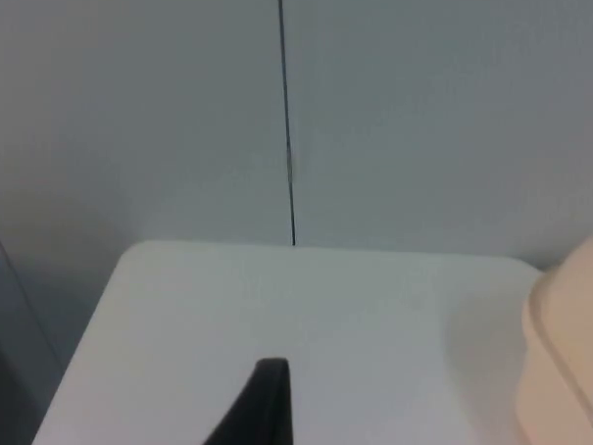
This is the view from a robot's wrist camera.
Next: the surface at (406, 376) or the surface at (583, 306), which is closer to the camera?

surface at (583, 306)

I'd like the distance from the camera to the surface at (209, 84). I need it in centimeters.

61.1

In this picture, how far from the camera is the surface at (298, 354)? I need it in centimeters.

61.9

What distance separates the surface at (209, 84) from the surface at (298, 354)? I need it in centimeters.

28.9

Estimate the distance between the camera and the surface at (35, 249). I need it in centimeters.

80.5

Distance, the surface at (518, 264) to the surface at (449, 352)? I need it in centimeters.

16.8

Tell me if the surface at (449, 352) is farther away than the surface at (518, 264).

No.

